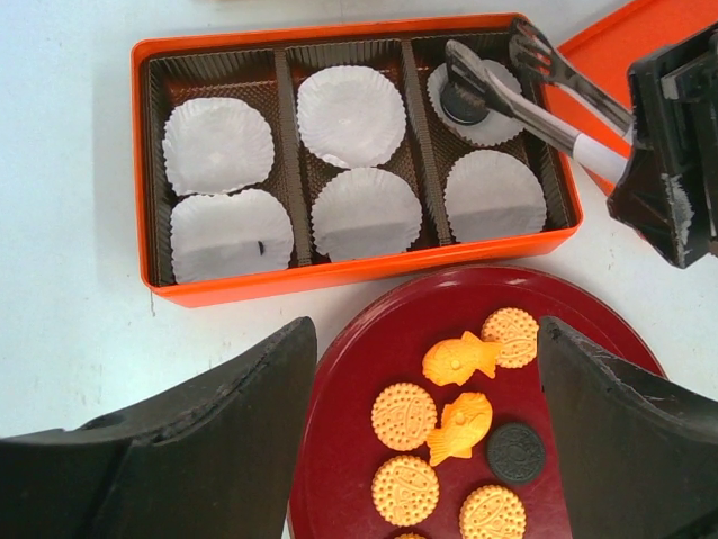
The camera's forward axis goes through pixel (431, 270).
To reach the black disc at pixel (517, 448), what x, y, z offset in inches should be added to the fingertip position? Axes are the camera's: x right, y up, z forward. (2.6, -4.6, 8.4)
